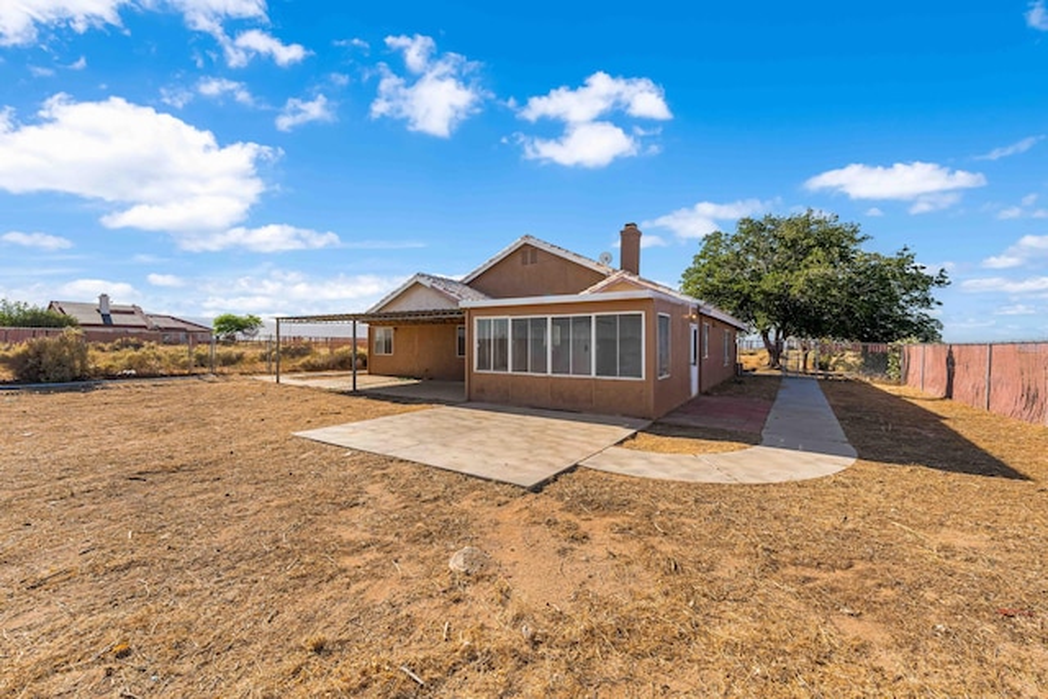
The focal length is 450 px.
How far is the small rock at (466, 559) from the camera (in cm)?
343.9
